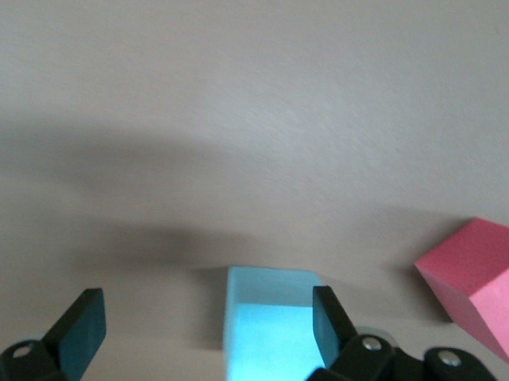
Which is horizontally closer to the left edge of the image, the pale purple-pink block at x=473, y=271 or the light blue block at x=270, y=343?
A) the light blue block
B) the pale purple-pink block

A)

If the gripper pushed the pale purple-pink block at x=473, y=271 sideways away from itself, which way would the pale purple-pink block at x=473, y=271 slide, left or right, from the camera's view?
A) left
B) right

B)

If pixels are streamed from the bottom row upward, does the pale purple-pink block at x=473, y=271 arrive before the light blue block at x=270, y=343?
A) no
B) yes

A)

